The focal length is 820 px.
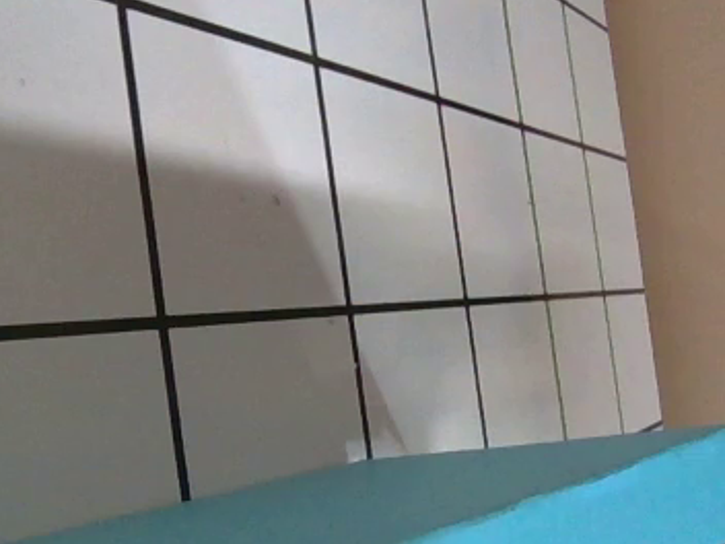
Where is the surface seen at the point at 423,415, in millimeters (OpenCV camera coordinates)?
(26, 63, 359)

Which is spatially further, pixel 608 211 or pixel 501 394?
pixel 608 211

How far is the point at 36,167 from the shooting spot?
0.704 feet

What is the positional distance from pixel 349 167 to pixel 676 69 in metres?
0.436

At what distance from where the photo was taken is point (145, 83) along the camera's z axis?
254 mm

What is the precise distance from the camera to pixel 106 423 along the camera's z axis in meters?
0.218

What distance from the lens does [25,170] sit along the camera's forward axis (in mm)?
211

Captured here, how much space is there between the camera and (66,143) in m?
0.225

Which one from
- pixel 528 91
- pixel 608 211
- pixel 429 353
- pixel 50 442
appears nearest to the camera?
pixel 50 442

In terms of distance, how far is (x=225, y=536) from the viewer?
0.129m

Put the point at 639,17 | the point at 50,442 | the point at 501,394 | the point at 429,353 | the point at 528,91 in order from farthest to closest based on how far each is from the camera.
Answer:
the point at 639,17 > the point at 528,91 > the point at 501,394 > the point at 429,353 > the point at 50,442

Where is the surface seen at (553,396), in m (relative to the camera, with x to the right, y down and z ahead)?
(0.107, 0.072, 0.479)

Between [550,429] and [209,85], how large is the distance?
292mm

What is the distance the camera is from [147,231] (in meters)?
0.244

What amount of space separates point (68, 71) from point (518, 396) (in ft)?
0.972

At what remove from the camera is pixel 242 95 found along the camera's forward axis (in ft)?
0.961

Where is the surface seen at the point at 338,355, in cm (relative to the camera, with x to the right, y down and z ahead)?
(-0.9, 3.2, 31.4)

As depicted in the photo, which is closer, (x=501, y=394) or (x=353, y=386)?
(x=353, y=386)

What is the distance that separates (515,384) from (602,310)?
0.152 meters

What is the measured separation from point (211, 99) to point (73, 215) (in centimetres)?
7.7

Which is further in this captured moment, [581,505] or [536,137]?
[536,137]

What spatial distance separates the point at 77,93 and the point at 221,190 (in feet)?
0.199

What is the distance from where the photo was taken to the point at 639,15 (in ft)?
2.298
